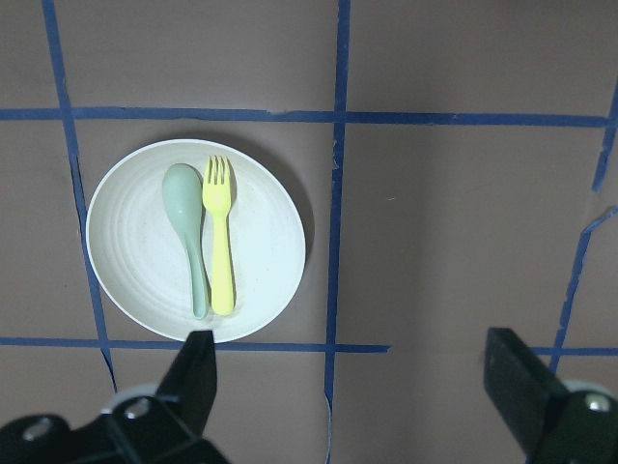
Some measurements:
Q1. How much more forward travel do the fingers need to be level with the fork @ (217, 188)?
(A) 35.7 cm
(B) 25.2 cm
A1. B

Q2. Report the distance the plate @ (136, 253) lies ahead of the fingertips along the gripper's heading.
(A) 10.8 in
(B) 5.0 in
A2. A

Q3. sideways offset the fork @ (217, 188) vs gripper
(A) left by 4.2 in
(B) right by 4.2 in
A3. A

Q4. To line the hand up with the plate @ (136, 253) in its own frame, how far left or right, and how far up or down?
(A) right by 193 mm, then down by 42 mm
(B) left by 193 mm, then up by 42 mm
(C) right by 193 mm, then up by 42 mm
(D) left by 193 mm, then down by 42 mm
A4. D

